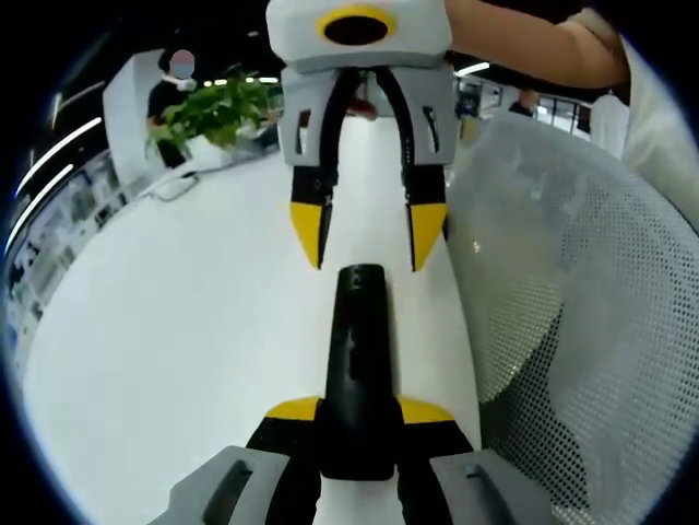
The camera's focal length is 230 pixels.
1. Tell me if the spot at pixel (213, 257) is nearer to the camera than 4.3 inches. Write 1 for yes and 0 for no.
0
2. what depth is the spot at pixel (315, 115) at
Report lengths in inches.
around 4.3 inches
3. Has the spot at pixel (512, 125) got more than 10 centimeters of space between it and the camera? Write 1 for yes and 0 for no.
1
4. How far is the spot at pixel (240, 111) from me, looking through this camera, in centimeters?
around 46.5 centimeters
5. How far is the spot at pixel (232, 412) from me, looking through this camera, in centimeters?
around 12.9 centimeters
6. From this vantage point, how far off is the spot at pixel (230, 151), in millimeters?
around 507 millimeters
